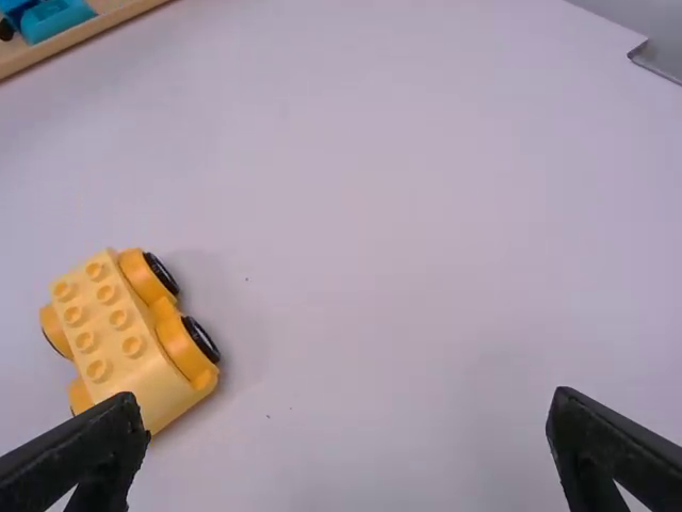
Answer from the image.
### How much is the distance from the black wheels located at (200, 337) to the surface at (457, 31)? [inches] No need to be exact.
Around 12 in.

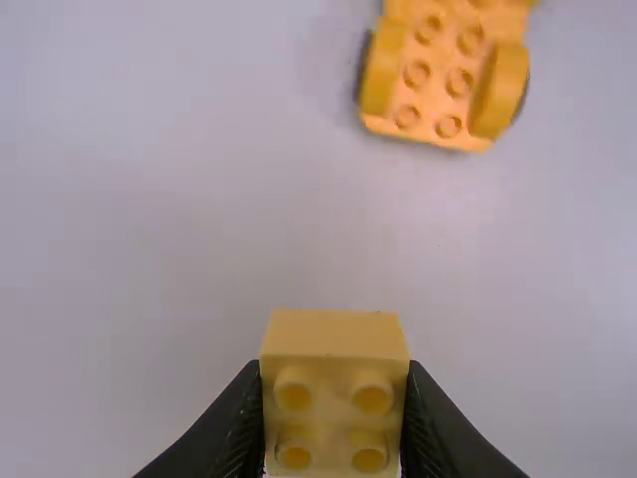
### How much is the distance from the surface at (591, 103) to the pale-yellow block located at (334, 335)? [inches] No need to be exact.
Around 6 in.

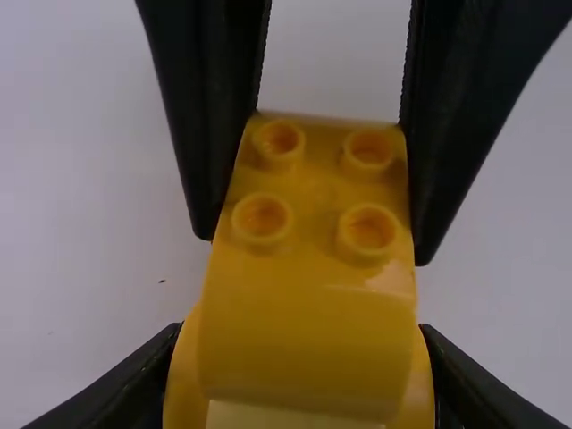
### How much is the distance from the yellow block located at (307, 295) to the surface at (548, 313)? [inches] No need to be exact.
Around 4 in.

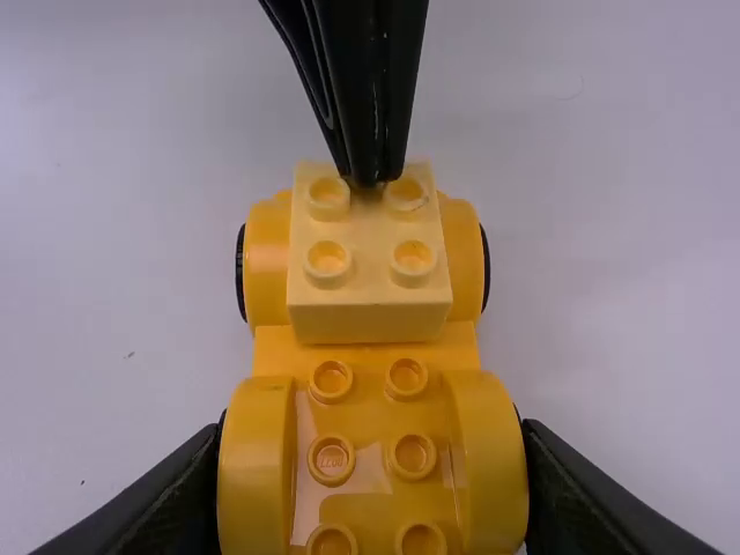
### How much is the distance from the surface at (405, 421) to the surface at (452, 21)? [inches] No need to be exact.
Around 7 in.

